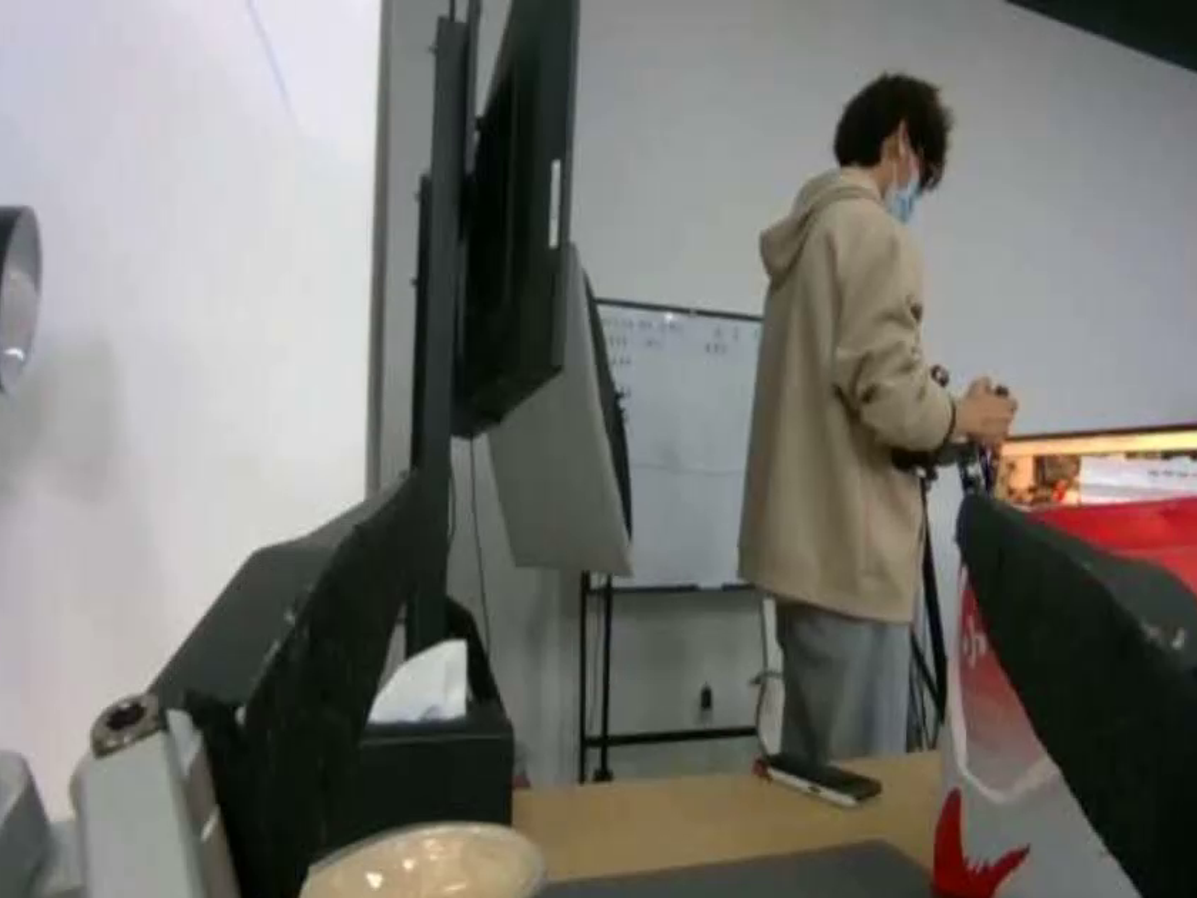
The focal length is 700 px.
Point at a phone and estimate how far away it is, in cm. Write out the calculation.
Position in the image: (834, 786)
Edge pixels: (763, 763), (872, 796)
Size in the image = √((872 - 763)² + (796 - 763)²) = 114 px
Actual size ≈ 14.8 cm
Depth = focal length × actual size / size in the image = 700 × 14.8 / 114 = 90.9 cm
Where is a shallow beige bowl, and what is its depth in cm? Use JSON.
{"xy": [439, 893], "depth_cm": 51.4}
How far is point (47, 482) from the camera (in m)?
0.699
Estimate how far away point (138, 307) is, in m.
0.723
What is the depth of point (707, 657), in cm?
350.2
